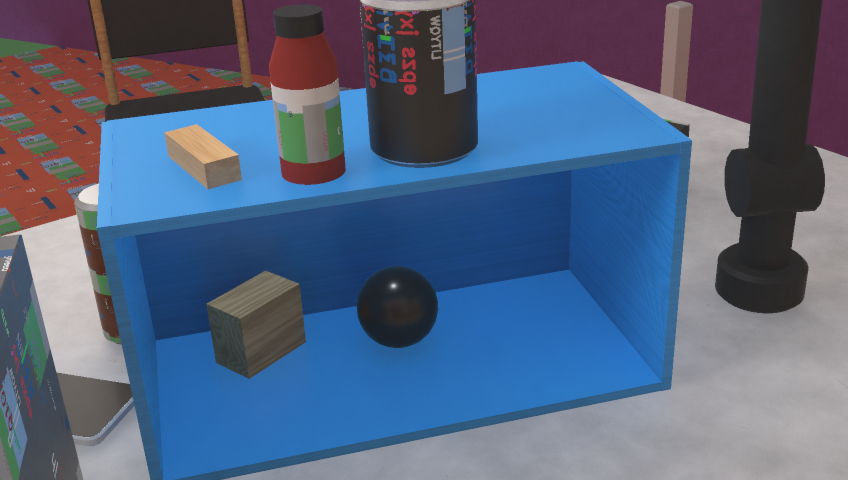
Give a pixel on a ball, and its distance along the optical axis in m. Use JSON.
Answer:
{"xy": [397, 307], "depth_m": 0.798}

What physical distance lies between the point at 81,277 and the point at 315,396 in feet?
1.087

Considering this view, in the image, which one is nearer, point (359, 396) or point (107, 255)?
point (107, 255)

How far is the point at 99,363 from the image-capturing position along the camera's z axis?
85.1 centimetres

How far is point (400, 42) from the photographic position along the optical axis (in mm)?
629

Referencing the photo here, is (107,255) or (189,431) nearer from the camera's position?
(107,255)

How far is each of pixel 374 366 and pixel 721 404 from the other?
26.9 cm

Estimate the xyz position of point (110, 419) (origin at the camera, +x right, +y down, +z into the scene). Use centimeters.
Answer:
(-23.7, 13.5, 76.8)

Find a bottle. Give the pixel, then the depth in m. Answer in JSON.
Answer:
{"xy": [306, 97], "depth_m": 0.627}

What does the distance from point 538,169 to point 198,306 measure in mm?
343

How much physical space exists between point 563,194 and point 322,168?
1.042 ft

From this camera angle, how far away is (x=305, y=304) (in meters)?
0.887

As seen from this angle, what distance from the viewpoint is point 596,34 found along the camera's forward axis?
3.705 metres

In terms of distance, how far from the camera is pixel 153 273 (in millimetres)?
837

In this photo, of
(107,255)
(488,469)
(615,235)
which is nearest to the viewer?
(107,255)

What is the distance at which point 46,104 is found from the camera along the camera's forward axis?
4327 mm

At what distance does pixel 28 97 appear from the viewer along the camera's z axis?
4.419 m

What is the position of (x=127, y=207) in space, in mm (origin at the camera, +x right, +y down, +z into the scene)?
(-185, -20, 635)

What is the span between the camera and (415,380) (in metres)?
0.797
